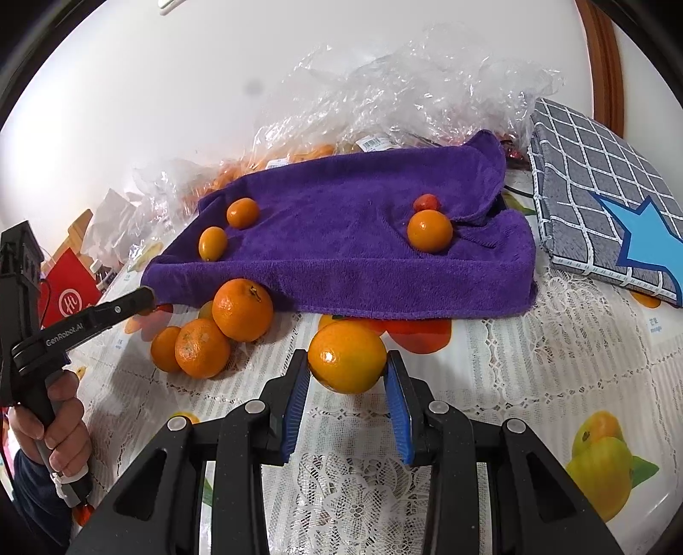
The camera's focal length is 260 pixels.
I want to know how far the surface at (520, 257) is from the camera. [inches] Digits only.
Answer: 4.7
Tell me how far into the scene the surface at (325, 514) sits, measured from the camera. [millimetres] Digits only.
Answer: 88
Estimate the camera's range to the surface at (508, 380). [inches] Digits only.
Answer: 4.4
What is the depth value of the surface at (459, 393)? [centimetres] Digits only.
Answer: 11.7
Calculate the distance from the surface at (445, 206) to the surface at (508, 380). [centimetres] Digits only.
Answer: 16.7
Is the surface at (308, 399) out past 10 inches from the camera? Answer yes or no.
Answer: No
